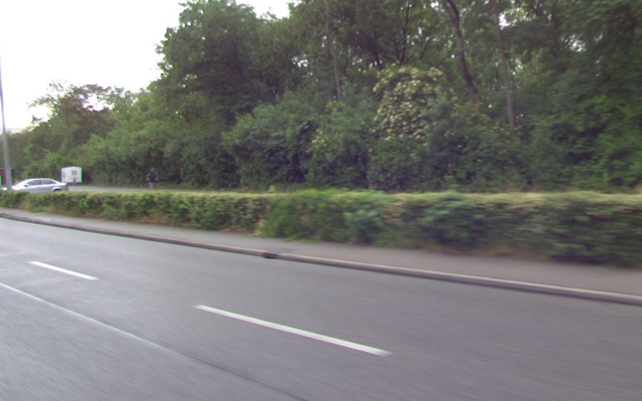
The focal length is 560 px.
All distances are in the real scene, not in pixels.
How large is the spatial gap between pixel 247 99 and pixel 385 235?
114 feet

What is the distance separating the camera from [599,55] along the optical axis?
68.7ft

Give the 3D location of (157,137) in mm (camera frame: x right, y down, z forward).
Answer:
(-17289, -6627, 61358)

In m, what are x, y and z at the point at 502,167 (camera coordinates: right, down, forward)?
(7.84, -1.39, 23.44)

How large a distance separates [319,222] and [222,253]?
213 centimetres

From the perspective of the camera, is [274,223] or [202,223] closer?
[274,223]

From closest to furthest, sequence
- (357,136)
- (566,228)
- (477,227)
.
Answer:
(566,228)
(477,227)
(357,136)

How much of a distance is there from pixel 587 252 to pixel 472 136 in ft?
52.8

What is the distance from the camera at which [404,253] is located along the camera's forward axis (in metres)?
9.90

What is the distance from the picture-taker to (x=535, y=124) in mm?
25946

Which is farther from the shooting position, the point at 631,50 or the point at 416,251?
the point at 631,50

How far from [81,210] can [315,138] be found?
13.0 m

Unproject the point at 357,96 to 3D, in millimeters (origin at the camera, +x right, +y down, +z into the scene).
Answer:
(2253, -6061, 33175)

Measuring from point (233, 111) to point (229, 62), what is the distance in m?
3.64

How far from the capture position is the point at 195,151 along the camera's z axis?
48742 millimetres

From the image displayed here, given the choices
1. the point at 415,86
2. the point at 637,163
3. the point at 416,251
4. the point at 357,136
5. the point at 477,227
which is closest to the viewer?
the point at 477,227

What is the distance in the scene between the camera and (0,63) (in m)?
34.4

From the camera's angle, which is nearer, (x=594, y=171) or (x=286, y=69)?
(x=594, y=171)

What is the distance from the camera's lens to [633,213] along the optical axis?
734 centimetres

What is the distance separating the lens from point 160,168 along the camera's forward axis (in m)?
60.3

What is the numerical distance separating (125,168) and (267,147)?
39555 millimetres

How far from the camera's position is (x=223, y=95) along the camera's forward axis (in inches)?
1799

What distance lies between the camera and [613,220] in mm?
7709
